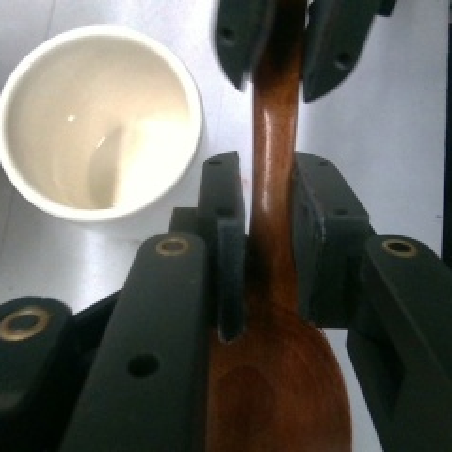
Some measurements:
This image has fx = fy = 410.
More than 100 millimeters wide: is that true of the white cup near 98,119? Nope
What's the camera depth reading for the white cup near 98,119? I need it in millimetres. 172
